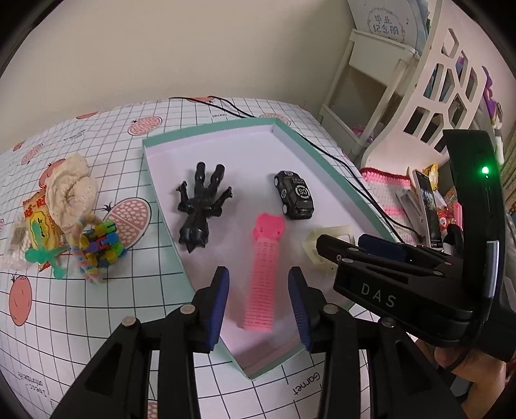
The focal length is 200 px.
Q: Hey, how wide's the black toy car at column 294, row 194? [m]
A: about 0.033 metres
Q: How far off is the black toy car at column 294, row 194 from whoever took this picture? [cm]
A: about 21.4 centimetres
